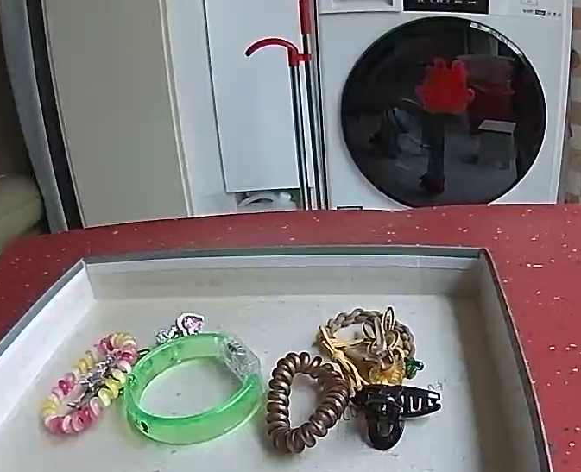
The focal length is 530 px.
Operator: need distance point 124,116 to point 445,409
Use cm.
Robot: 94.2 centimetres
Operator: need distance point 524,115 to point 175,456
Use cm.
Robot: 120.6 centimetres
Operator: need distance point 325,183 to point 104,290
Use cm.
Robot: 96.7 centimetres
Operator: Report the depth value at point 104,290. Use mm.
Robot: 384 millimetres
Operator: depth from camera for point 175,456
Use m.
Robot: 0.231 metres
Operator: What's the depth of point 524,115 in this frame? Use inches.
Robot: 46.7 inches
